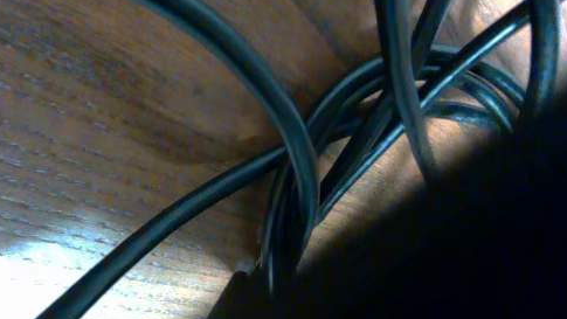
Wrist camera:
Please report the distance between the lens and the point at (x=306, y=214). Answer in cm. 9.1 cm, roughly.
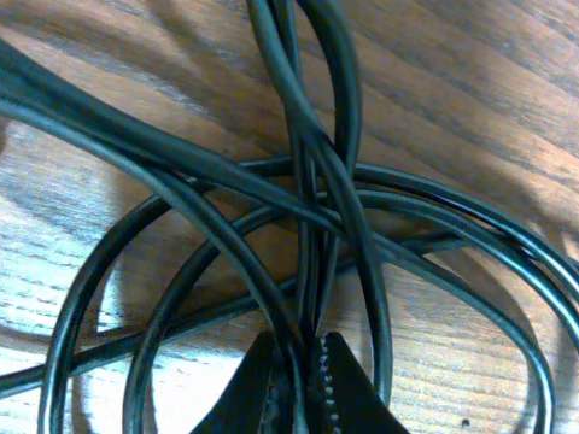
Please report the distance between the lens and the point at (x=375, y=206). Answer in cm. 9.3 cm, roughly.
